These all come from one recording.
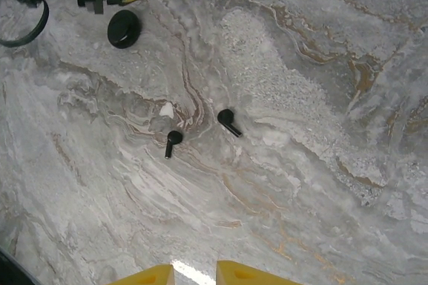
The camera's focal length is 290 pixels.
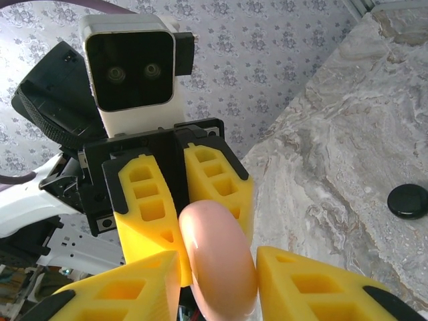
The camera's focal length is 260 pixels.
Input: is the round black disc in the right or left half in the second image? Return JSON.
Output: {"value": "right"}
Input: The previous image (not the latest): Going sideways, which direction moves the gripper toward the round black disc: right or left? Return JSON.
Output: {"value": "left"}
